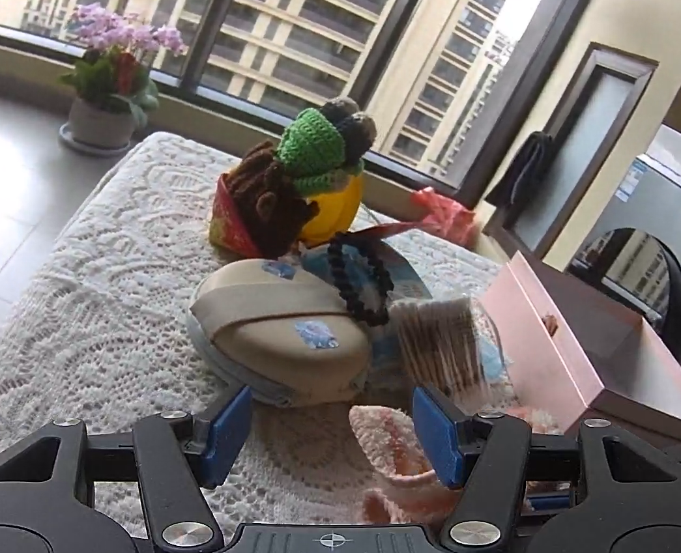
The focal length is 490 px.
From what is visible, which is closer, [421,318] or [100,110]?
[421,318]

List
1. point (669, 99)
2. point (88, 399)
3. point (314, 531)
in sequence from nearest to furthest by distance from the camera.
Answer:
point (314, 531) < point (88, 399) < point (669, 99)

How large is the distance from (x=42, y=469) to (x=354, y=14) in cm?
205.3

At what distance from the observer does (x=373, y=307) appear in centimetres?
27.1

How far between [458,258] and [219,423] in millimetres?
467

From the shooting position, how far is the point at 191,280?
0.978ft

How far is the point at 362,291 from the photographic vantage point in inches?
10.88

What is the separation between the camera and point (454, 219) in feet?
6.866

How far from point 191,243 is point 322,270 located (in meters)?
0.104

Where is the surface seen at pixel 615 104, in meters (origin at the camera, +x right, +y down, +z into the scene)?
(1.013, -0.629, 1.510)

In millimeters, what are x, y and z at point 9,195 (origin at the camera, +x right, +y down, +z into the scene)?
(-938, -231, 1142)

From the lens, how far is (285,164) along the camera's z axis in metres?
0.318

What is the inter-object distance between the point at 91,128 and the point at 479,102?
1655 mm

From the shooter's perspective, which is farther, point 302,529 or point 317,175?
point 317,175

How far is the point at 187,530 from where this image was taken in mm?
59

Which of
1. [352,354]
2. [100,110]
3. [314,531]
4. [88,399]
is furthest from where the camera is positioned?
[100,110]

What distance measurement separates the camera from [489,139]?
6.982ft

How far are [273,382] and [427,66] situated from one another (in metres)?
2.031

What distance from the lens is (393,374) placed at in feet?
0.896

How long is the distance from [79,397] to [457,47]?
2137mm

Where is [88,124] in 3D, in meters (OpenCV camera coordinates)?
(-0.871, -0.528, 1.471)

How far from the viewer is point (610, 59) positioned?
5.121ft

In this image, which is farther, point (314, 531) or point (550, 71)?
point (550, 71)
